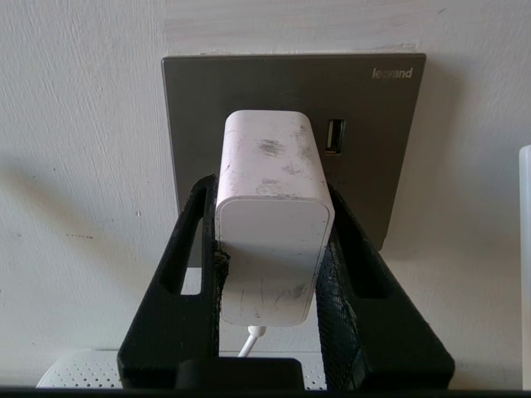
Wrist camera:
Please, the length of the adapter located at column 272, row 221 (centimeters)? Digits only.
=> 6.9
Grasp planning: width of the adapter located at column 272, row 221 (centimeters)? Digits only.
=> 2.9
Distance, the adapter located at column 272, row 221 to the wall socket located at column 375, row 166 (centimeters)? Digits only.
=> 6.0
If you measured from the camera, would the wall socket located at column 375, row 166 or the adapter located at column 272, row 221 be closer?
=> adapter
